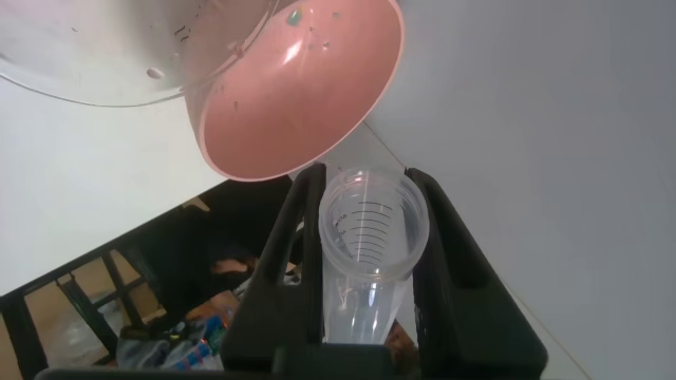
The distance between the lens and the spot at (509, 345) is 66 mm.
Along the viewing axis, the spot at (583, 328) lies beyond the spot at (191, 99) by 129 mm.
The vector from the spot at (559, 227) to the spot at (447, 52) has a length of 171 mm.
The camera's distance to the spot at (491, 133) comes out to 288 mm.
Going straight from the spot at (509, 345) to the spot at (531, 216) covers 268 mm.
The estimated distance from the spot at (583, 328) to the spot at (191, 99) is 375 mm.
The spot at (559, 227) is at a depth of 279 mm.
